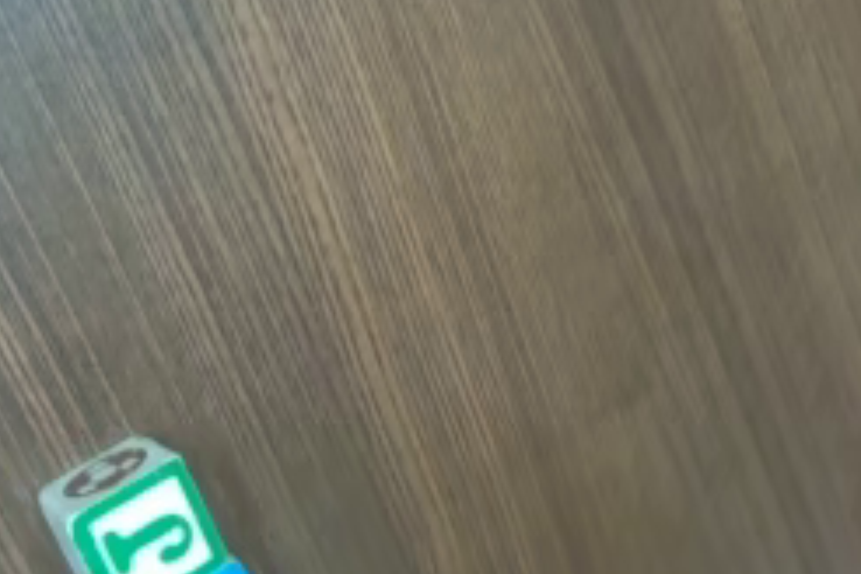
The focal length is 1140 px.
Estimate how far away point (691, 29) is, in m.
0.394
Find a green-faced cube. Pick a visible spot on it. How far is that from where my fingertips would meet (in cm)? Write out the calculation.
Where the fingertips would meet: pixel (386, 563), depth ≈ 9.5 cm
Green-faced cube: pixel (127, 512), depth ≈ 25.8 cm
Forward = object depth - fingertip depth = 25.8 - 9.5 = 16.3 cm
Right of the fingertips ≈ -6.0 cm
Down from the fingertips ≈ 4.6 cm
Straight-line distance = √(forward² + right² + down²) = √(16.3² + (-6.0)² + 4.6²) = 18.0 cm
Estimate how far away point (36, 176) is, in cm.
28.0
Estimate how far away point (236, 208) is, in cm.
30.7
